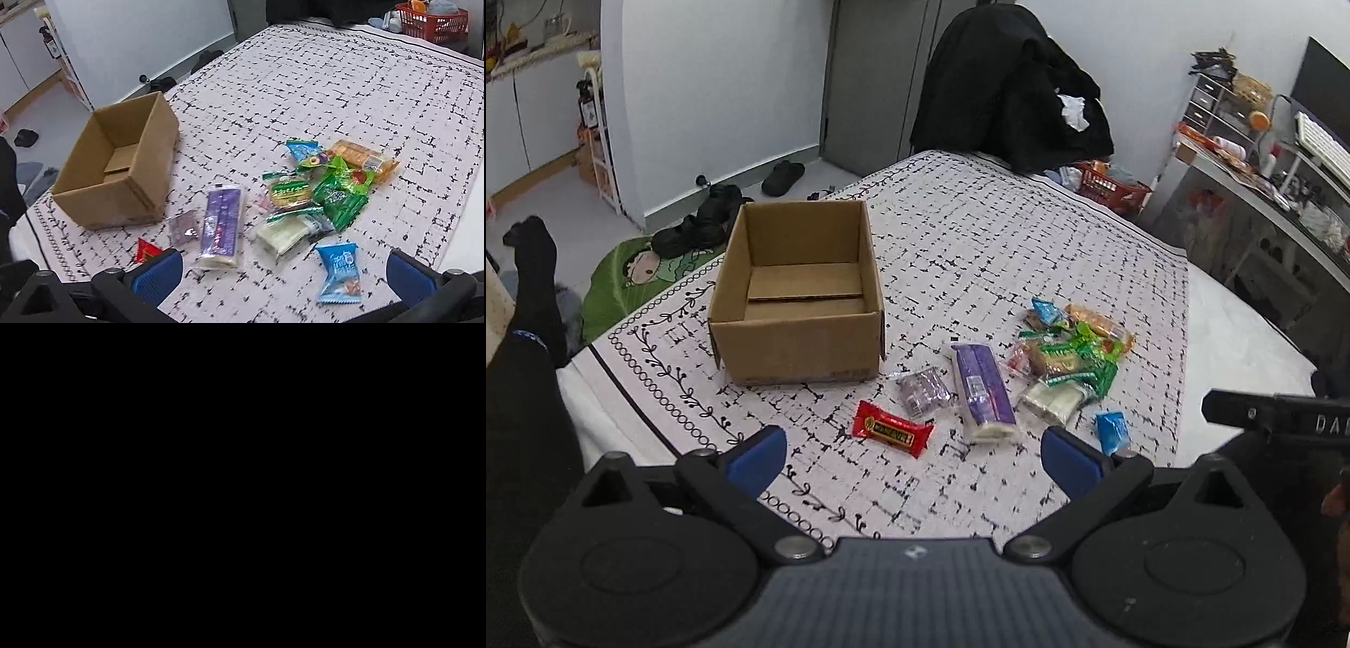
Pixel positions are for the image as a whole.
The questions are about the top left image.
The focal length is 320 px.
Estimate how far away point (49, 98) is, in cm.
189.6
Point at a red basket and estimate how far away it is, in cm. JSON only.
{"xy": [433, 21], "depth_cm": 62.9}
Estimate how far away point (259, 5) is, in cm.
155.5
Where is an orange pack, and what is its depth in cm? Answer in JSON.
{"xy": [363, 158], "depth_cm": 40.6}
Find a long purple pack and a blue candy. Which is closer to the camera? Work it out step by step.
Long purple pack: at (221, 224), depth: about 37.6 cm
Blue candy: at (338, 272), depth: about 31.2 cm
Comparison: 31.2 < 37.6
Closer to the camera: blue candy
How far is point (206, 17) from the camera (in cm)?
164.0
